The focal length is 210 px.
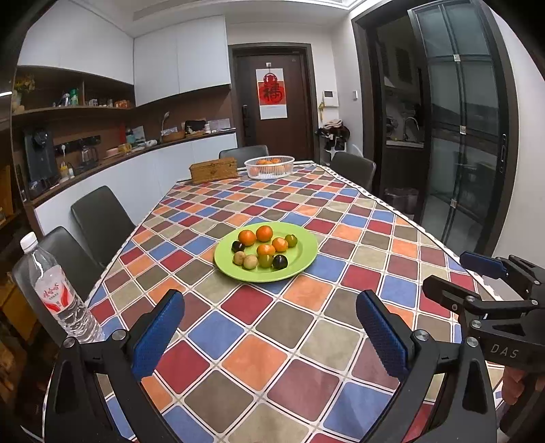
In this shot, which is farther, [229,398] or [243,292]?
[243,292]

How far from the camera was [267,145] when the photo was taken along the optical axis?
2.448m

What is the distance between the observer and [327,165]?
7.499 ft

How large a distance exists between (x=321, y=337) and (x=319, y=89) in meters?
2.601

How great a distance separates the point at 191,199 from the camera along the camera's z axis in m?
0.851

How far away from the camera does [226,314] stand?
317 mm

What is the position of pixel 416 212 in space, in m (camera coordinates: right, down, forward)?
(1.176, -0.158, 1.385)

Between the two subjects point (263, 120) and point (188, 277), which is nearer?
point (188, 277)

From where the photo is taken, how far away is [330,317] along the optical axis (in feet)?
0.964

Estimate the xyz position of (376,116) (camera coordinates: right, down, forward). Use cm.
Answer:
(105.4, -114.7, 166.2)

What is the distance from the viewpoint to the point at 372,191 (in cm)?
208.5

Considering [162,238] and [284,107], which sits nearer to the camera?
[162,238]

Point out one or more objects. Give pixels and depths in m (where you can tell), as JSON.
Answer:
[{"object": "water bottle", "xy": [56, 293]}, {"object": "green plate", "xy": [303, 254], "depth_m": 0.422}, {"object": "wicker box", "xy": [214, 170], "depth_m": 1.051}]

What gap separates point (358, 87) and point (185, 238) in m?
2.141

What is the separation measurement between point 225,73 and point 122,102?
1118 millimetres

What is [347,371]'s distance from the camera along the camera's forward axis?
211 mm

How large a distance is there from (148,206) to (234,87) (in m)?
1.542

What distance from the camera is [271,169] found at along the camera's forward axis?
96.4 cm
